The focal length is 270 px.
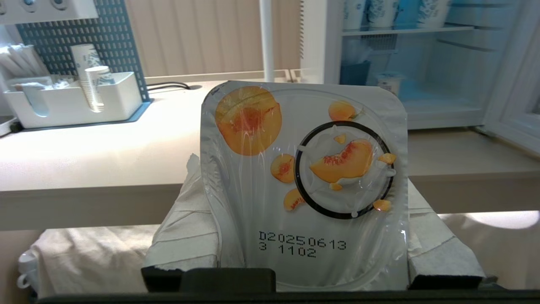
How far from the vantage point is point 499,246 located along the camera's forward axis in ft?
2.305

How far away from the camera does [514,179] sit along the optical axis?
484mm

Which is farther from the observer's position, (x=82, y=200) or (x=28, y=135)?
(x=28, y=135)

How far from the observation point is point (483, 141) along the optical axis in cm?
56.7

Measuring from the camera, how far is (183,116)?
2.512 feet

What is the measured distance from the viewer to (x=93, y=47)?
74.2 centimetres

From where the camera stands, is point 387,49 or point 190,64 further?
point 190,64

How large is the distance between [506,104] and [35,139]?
1051 mm

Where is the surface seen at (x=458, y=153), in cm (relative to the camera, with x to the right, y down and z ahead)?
(36.6, -0.1, 53.2)

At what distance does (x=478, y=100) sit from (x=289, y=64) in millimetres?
652

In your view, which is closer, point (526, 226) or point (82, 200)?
point (82, 200)

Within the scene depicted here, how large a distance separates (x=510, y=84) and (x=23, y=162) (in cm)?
98.4

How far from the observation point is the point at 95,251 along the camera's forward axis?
0.775 m

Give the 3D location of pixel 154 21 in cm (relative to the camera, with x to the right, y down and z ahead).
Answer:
(-42.1, -47.6, 98.7)

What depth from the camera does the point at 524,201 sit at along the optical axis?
51.8cm

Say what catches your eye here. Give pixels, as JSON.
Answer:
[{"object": "peach-printed foil-lidded yogurt cup", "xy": [303, 169]}]

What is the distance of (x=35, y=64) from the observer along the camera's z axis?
2.337ft

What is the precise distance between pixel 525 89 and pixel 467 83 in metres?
0.125
